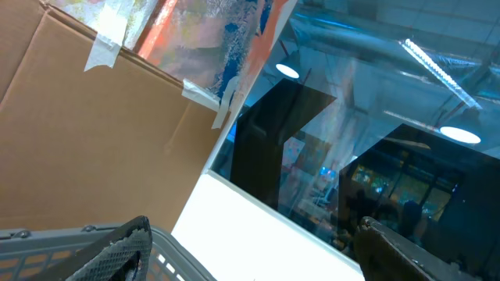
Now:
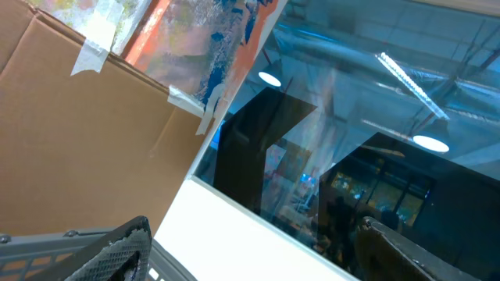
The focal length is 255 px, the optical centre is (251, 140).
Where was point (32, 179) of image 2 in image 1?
[51, 174]
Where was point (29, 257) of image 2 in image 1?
[49, 251]
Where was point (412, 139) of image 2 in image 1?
[439, 130]
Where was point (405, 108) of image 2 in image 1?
[434, 97]
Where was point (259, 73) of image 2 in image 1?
[277, 65]
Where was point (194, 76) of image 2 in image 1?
[208, 69]
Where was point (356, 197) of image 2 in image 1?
[378, 190]
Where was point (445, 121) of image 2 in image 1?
[477, 110]
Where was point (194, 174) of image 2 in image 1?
[211, 168]
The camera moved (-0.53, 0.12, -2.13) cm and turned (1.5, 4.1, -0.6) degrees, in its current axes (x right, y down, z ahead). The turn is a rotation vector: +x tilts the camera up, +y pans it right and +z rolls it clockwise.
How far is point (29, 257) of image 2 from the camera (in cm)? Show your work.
Match in image 1: (49, 251)
Lens distortion: small
Corrected for the turn = (49, 251) rotated by (-1.5, -4.1, 0.6) degrees = (13, 264)
Shift in x = 13 - 29 = -16 px
Pixels from centre = 13 - 251 = -238 px
Depth = (focal length * move right - pixels from centre * move ahead) / shift = (255 * (-0.53) - (-238) * (-2.13)) / (-16) = (-135.15 - 506.94) / (-16) = -642.09 / (-16) = 40.1 cm
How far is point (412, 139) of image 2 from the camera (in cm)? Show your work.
Match in image 1: (439, 130)
Lens distortion: small
Corrected for the turn = (439, 130) rotated by (-1.5, -4.1, 0.6) degrees = (412, 139)
Shift in x = 412 - 412 = 0 px, too small to triangulate
Estimated depth: about 75.0 cm
